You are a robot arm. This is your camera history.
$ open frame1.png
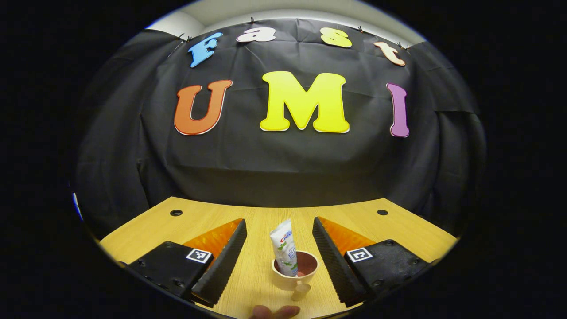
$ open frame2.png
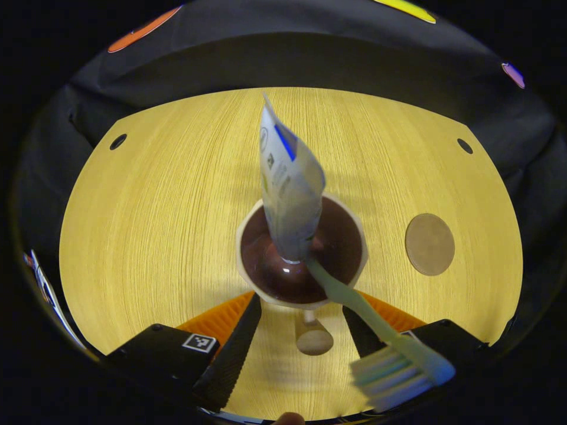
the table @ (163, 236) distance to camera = 9.4 in
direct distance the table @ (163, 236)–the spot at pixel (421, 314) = 16.0 in
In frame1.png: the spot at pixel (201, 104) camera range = 19.1 in
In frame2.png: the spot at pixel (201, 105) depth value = 13.9 in
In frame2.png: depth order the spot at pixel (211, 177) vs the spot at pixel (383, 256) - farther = the spot at pixel (211, 177)
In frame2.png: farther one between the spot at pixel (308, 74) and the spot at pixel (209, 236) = the spot at pixel (308, 74)
